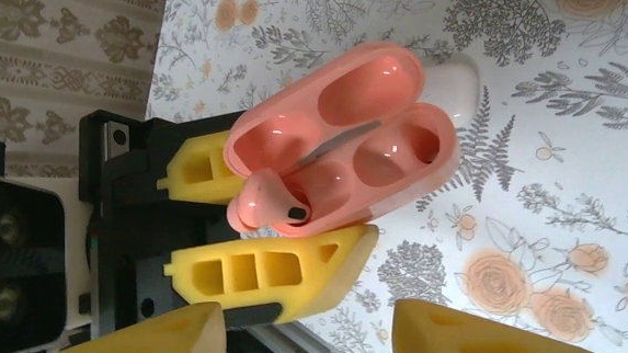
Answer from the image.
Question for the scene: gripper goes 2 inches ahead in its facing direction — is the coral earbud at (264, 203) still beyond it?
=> no
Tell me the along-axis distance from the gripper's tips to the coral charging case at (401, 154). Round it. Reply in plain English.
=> To be level with the coral charging case at (401, 154), the gripper must still advance 0.04 meters.
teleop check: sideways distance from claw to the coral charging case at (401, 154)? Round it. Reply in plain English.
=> The left-right offset of the coral charging case at (401, 154) with respect to the end effector is 0.03 meters right.
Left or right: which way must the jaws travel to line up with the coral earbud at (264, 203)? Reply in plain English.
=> For alignment with the coral earbud at (264, 203), the direction of travel is left.
